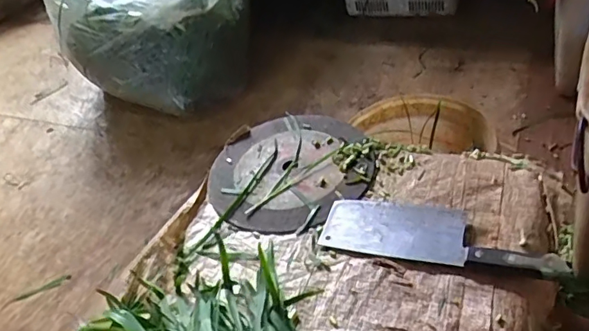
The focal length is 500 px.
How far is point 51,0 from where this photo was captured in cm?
134.6

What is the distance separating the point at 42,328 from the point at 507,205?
0.857m

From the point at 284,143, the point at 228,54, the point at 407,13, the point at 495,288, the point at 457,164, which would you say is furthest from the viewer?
the point at 407,13

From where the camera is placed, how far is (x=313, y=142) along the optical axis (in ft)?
2.627

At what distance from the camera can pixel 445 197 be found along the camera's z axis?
668 millimetres

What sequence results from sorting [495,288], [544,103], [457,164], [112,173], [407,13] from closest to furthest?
[495,288], [457,164], [544,103], [112,173], [407,13]

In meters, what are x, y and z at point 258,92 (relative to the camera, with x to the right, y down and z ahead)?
(-0.105, -0.218, 1.494)

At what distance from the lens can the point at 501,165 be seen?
0.694 m

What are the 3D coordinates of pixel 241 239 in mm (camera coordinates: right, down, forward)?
(-71, 99, 687)

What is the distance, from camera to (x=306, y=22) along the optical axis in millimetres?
1641

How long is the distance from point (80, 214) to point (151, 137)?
0.922 ft

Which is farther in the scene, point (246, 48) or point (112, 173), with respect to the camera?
point (246, 48)

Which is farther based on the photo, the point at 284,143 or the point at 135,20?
the point at 135,20

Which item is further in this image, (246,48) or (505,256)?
(246,48)

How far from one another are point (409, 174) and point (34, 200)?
3.213 feet

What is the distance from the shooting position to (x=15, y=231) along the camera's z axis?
3.947ft

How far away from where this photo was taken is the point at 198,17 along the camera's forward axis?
134.0cm

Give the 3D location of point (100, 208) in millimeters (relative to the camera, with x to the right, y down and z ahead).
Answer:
(-453, 100, 1222)

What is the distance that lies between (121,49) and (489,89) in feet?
3.259

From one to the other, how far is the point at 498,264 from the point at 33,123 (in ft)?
4.707

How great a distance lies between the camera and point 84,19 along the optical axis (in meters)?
1.348

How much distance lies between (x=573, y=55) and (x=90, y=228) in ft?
3.789

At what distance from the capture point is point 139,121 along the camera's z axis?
146.1cm
